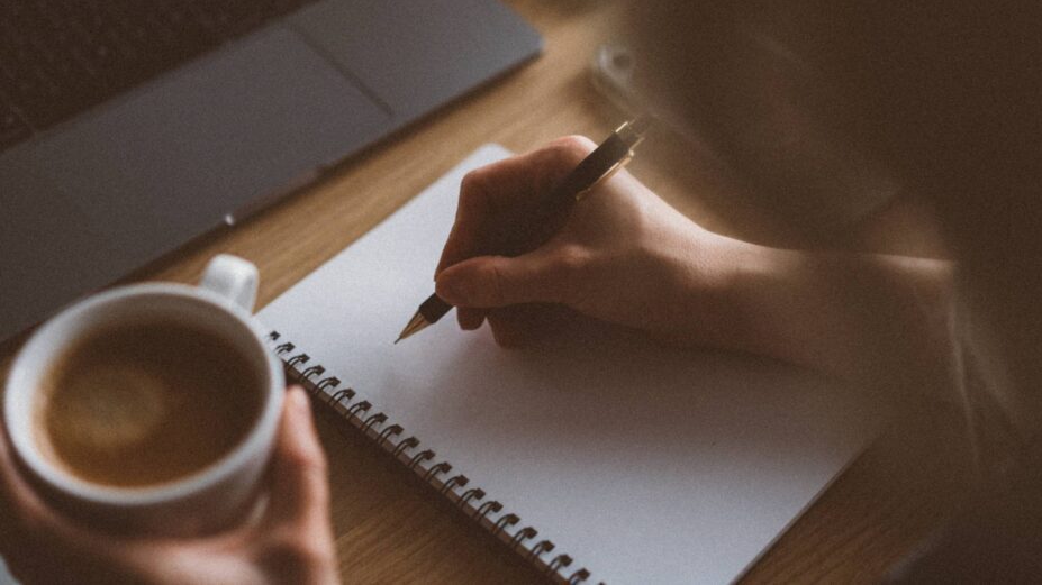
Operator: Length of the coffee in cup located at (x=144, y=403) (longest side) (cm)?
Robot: close to 7.3 cm
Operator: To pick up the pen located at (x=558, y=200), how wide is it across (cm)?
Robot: 0.9 cm
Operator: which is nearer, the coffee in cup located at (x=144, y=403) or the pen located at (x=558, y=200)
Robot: The coffee in cup, it seems.
